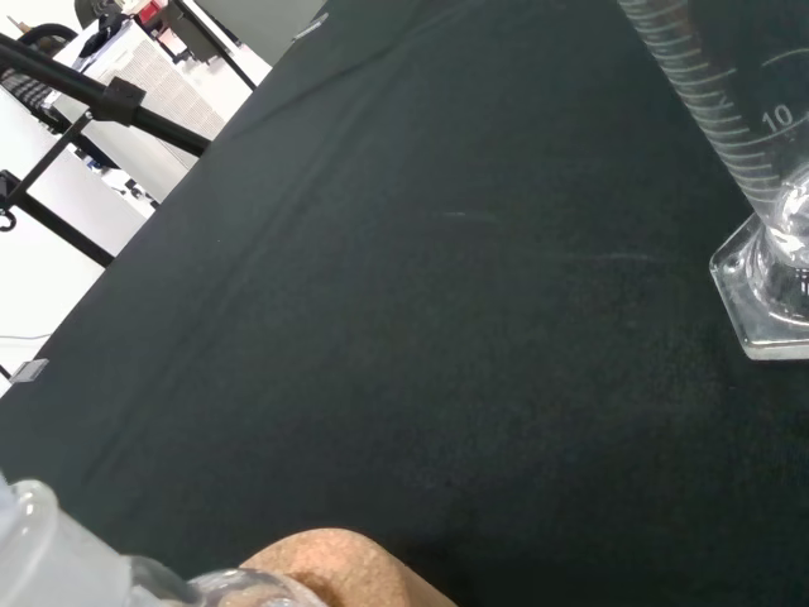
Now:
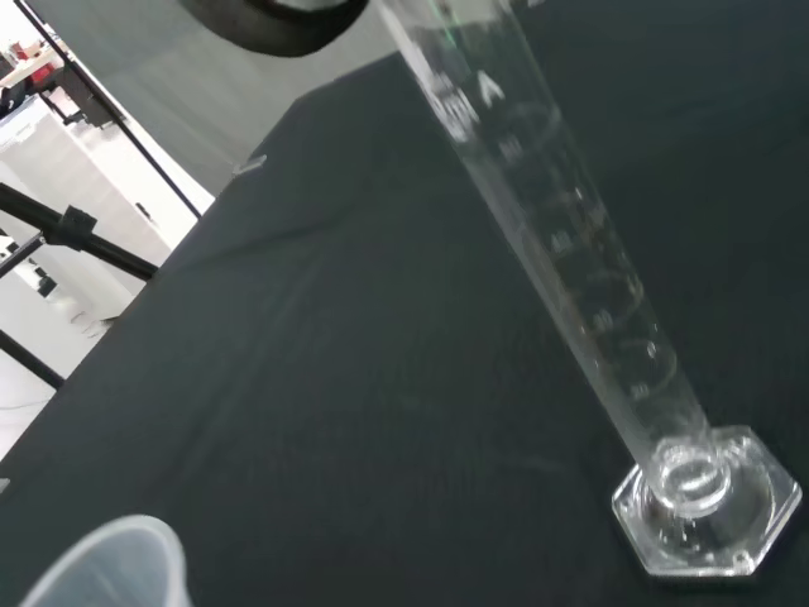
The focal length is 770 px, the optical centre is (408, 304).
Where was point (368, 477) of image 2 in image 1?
[398, 310]
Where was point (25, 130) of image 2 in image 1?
[124, 57]
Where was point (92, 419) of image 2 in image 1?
[130, 291]
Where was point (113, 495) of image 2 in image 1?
[135, 362]
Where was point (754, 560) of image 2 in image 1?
out of view
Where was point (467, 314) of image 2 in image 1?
[534, 110]
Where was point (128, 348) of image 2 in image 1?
[172, 220]
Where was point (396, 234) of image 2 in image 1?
[455, 49]
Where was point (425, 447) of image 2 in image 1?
[469, 266]
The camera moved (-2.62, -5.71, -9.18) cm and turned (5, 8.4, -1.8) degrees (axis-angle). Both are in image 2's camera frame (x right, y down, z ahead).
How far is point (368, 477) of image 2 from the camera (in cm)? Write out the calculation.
In image 1: (398, 310)
Lens distortion: small
Corrected for the turn = (398, 310) rotated by (-5, -8.4, 1.8) degrees = (282, 376)
Shift in y = 376 - 477 = -101 px
Pixels from centre = 376 - 304 = 72 px
Depth = (focal length * move down - pixels from centre * move ahead) / shift = (770 * (-5.71) - 72 * (-9.18)) / (-101) = (-4396.7 - (-660.96)) / (-101) = -3735.74 / (-101) = 37.0 cm
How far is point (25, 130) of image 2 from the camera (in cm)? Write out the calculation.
In image 1: (124, 57)
Lens distortion: small
Corrected for the turn = (124, 57) rotated by (-5, -8.4, 1.8) degrees = (4, 105)
Shift in y = 105 - 130 = -25 px
Pixels from centre = 105 - 304 = -199 px
Depth = (focal length * move down - pixels from centre * move ahead) / shift = (770 * (-5.71) - (-199) * (-9.18)) / (-25) = (-4396.7 - 1826.82) / (-25) = -6223.52 / (-25) = 248.9 cm
